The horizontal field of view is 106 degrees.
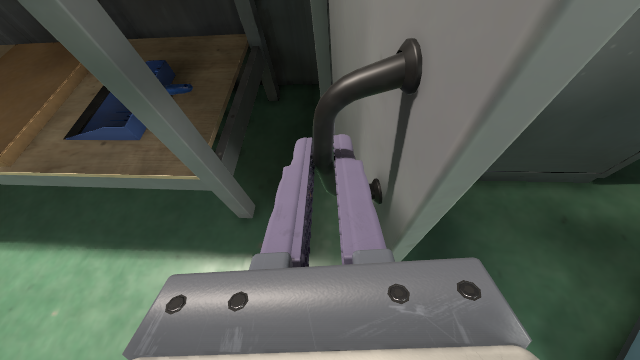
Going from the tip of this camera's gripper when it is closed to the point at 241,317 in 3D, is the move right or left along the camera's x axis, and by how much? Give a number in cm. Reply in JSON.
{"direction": "left", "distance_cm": 2.0}

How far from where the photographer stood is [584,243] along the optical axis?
2.052 feet

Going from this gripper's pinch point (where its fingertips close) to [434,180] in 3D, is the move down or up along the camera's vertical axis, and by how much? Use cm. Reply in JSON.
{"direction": "down", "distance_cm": 2.2}

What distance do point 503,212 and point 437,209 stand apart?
0.731 metres

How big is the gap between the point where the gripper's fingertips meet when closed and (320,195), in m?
0.596

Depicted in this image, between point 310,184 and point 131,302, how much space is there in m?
0.792

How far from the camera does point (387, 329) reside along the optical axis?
0.049 meters

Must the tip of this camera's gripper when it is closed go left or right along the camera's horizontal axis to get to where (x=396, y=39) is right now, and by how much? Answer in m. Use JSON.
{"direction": "right", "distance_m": 0.032}

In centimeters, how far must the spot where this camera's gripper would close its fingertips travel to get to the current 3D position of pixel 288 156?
68.8

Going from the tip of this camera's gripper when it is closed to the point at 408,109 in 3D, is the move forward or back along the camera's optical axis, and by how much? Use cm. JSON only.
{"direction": "back", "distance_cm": 5.8}

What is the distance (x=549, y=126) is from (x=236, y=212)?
77.5cm

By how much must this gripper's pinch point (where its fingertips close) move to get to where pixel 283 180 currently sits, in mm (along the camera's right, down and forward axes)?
(-21, 22, -47)

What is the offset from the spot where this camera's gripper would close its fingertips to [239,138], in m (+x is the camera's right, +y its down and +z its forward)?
(-0.219, -0.089, 0.493)

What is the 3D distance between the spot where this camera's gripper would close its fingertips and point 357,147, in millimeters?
113

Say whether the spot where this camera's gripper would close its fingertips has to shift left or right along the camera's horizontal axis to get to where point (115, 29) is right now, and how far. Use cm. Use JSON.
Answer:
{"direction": "left", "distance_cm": 24.9}

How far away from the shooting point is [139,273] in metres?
0.686

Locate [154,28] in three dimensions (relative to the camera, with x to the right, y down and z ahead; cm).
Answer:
(-58.2, -53.3, 86.3)

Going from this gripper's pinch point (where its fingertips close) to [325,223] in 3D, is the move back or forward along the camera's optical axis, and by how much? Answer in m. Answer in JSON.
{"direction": "forward", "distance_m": 0.545}

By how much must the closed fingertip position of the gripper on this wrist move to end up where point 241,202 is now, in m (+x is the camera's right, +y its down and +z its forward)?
(-0.213, 0.082, 0.491)

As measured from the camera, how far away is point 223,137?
0.604 metres
